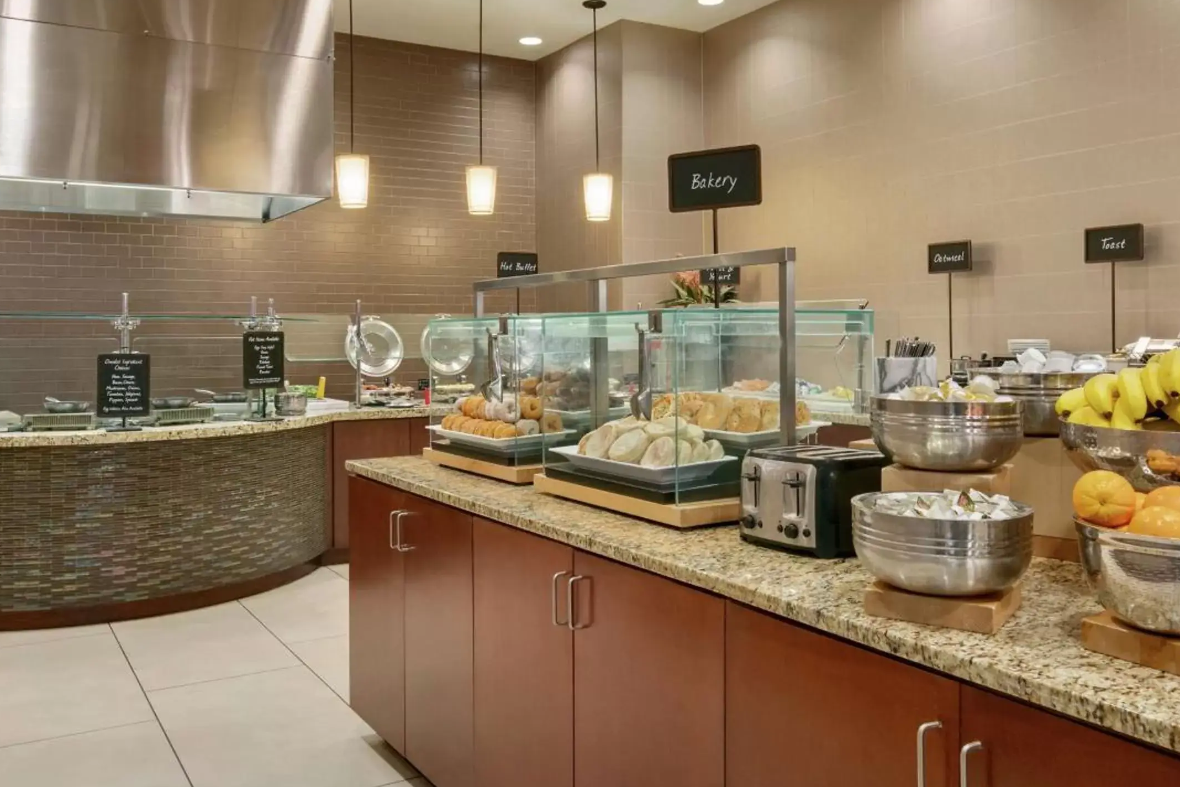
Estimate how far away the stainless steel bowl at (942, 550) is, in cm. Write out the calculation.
Edge pixels: (853, 543), (1032, 543)
True size ≈ 25.6 cm
Size in the image = 1032 - 853 = 179 px
Focal length ≈ 1000 px
Depth = focal length · true size / size in the image = 1000 · 25.6 / 179 = 143.0 cm
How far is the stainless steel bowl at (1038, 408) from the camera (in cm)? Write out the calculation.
Edge pixels: (994, 375), (1094, 375)
True size ≈ 19.6 cm
Size in the image = 1094 - 994 = 100 px
Depth = focal length · true size / size in the image = 1000 · 19.6 / 100 = 196.0 cm
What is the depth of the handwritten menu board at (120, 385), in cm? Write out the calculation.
Edge pixels: (123, 352), (123, 418)
True size ≈ 31.1 cm
Size in the image = 418 - 352 = 66 px
Depth = focal length · true size / size in the image = 1000 · 31.1 / 66 = 471.2 cm
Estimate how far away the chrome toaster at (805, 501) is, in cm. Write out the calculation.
Edge pixels: (741, 488), (880, 488)
True size ≈ 26.9 cm
Size in the image = 880 - 741 = 139 px
Depth = focal length · true size / size in the image = 1000 · 26.9 / 139 = 193.5 cm
